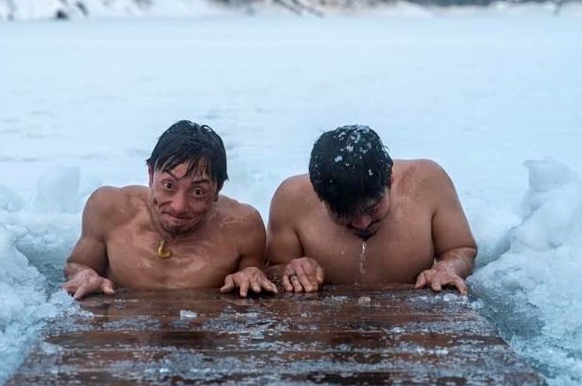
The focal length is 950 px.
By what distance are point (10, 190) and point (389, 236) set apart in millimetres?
2229

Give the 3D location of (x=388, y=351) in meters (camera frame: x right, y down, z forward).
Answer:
(0.23, 0.38, 2.26)

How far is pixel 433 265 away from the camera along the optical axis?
122 inches

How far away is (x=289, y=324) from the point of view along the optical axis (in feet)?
8.23

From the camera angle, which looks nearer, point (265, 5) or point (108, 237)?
point (108, 237)

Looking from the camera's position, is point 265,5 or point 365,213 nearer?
point 365,213

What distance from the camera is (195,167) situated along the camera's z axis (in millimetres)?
2824

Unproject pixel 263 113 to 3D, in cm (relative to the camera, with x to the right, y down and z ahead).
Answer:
(-23, -65, 786)

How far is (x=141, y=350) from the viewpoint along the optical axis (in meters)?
2.24

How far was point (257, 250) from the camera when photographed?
10.3 ft

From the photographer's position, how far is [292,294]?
2.86 meters

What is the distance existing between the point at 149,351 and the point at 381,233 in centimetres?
108

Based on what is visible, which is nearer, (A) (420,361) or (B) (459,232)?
(A) (420,361)

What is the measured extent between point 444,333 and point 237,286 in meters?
0.73

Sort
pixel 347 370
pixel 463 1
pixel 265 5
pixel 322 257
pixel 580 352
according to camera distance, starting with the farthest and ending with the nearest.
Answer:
pixel 463 1
pixel 265 5
pixel 322 257
pixel 580 352
pixel 347 370

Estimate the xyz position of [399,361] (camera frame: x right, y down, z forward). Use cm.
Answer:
(25, 39, 218)

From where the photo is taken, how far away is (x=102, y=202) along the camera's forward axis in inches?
123

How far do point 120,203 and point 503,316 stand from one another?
1.30m

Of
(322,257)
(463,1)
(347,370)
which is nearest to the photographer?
(347,370)

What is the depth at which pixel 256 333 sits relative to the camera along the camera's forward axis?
243 centimetres

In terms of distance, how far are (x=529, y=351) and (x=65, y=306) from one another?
1313mm

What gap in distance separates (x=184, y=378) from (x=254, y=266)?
1.07 meters

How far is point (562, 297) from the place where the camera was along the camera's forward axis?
3.10 metres
